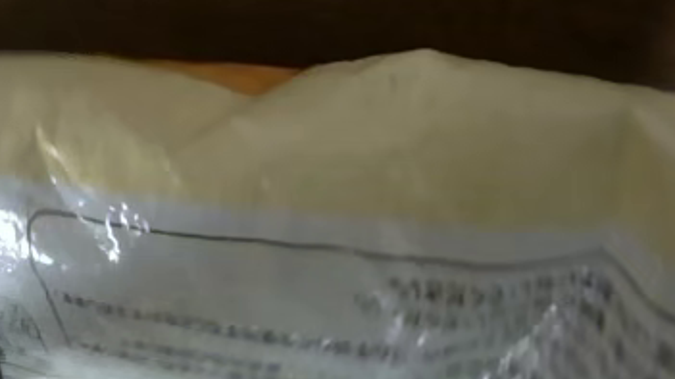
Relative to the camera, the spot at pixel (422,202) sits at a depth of 7 centimetres.
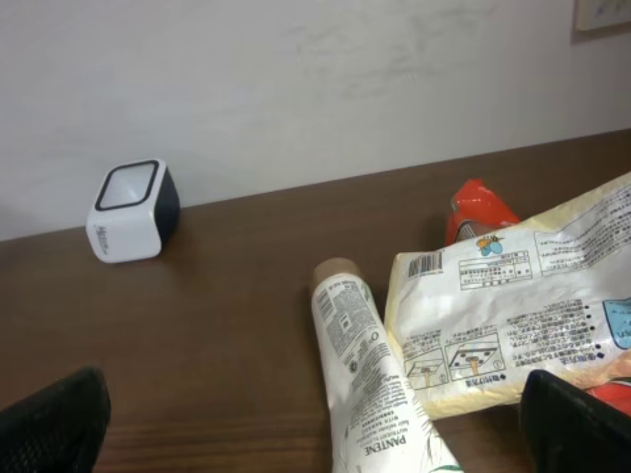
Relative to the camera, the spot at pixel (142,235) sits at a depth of 51 centimetres.
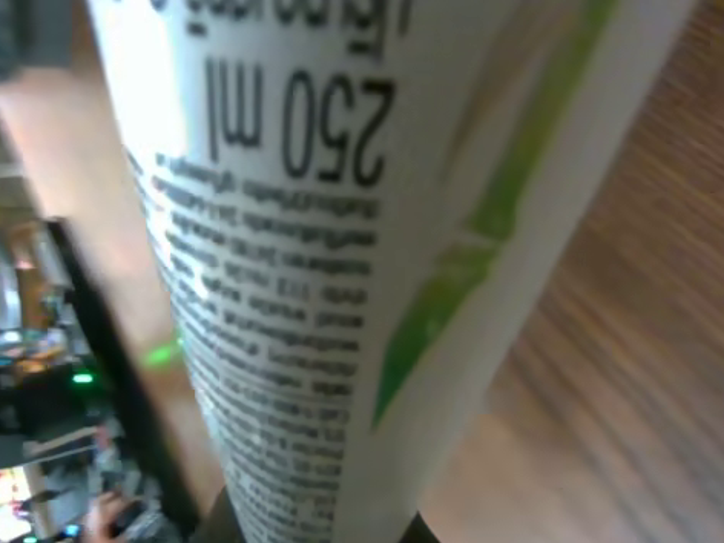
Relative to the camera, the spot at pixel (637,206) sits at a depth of 12 centimetres.
